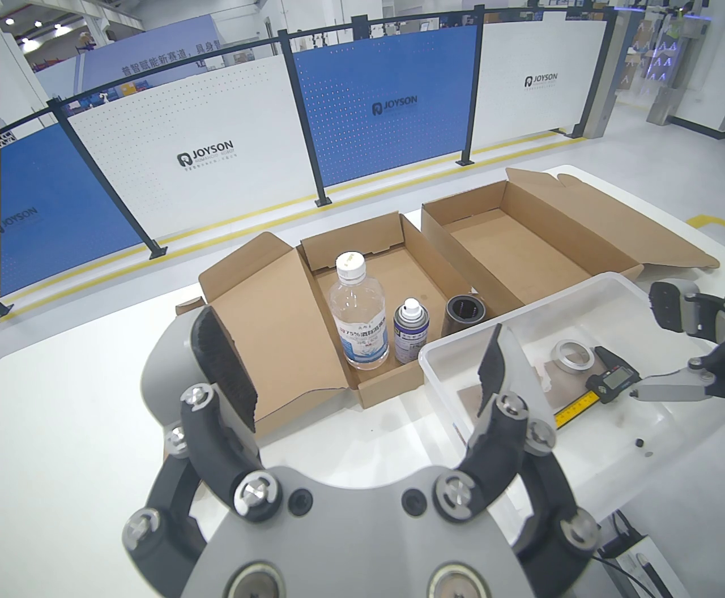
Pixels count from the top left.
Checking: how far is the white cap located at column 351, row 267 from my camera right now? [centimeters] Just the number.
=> 27.4
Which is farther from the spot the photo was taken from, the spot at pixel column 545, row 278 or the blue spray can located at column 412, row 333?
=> spot at pixel column 545, row 278
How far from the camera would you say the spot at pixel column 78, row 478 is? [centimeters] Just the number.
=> 34.4
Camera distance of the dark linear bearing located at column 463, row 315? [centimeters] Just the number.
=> 38.0
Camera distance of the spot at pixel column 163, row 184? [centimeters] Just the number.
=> 196.1
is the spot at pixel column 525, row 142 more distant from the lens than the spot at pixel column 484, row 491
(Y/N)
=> Y
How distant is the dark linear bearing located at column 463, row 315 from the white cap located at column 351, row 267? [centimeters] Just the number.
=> 19.4
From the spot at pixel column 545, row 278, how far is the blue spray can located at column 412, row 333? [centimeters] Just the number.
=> 31.0
